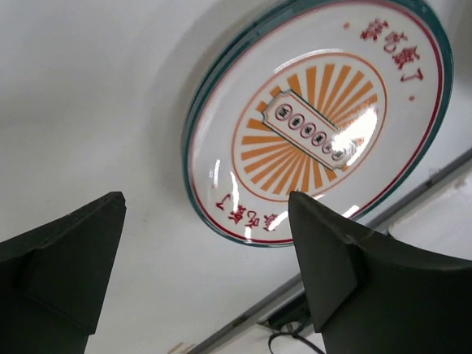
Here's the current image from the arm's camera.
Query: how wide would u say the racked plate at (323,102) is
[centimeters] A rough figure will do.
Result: About 20 centimeters across.
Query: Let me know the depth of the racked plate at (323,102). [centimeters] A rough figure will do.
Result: Approximately 23 centimeters.
